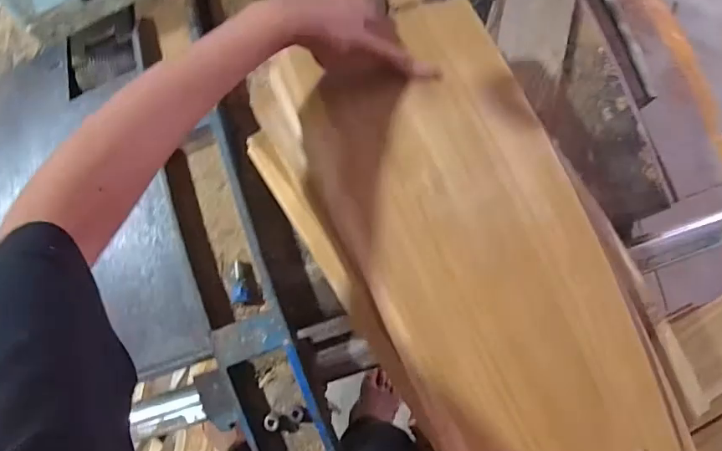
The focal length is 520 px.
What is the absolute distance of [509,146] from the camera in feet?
1.435

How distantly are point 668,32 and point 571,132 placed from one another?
56.25 inches

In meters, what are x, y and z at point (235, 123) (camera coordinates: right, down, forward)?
(-0.147, -0.122, 0.586)

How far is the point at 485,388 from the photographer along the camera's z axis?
0.382 metres

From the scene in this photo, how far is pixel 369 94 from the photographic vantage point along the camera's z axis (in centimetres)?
45.2

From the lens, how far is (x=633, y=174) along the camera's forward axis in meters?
0.560

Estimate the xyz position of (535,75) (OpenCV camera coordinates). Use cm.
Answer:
(20.1, -18.3, 56.9)

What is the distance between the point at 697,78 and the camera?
151.2 centimetres

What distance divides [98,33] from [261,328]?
18.50 inches

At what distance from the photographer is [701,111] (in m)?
1.486

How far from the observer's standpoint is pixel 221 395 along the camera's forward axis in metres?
0.535

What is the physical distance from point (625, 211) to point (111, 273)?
0.614 meters

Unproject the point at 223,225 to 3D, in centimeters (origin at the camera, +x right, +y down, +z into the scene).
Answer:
(-15.1, -0.3, 55.0)

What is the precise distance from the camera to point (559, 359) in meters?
0.388

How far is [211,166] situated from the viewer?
1.805ft
